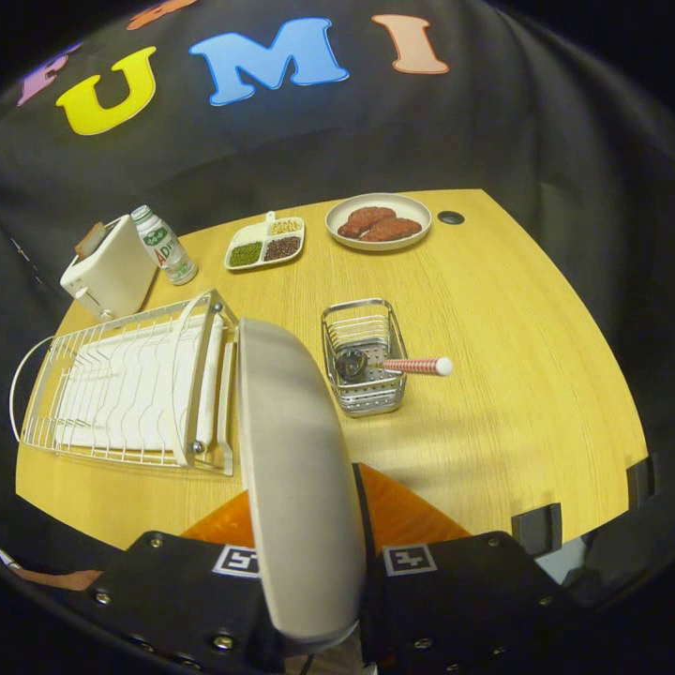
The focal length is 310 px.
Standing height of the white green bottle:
7.6 inches
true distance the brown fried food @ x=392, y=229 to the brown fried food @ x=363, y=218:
2.8 inches
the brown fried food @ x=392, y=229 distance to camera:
20.0 inches
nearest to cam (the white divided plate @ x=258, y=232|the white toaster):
the white toaster
